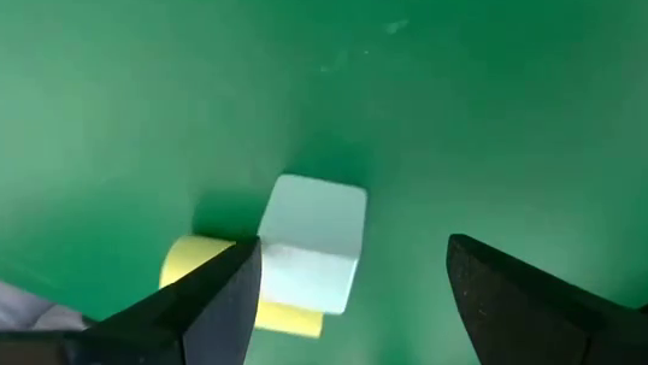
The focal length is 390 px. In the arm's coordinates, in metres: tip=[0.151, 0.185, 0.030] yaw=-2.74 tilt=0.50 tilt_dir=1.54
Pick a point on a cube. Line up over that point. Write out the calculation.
Cube: at (311, 242)
Where the gripper would land: (370, 163)
Gap right in the picture: about -0.013 m
Gap up in the picture: about -0.003 m
Picture right, in the arm's axes = (cos(yaw), sin(yaw)) = (cos(-2.74), sin(-2.74)) = (-0.920, -0.391)
Picture up, in the arm's axes = (-sin(yaw), cos(yaw)) = (0.391, -0.920)
Move = gap right * picture right + gap up * picture up = -0.013 * (-0.920, -0.391) + (-0.003) * (0.391, -0.920) = (0.011, 0.008) m
Target = tip + move = (0.151, 0.185) + (0.011, 0.008) = (0.162, 0.193) m
Distance to move = sqrt(0.011^2 + 0.008^2) = 0.014 m
Lined up before the move (within 0.02 m)? 0.014 < 0.02, so yes
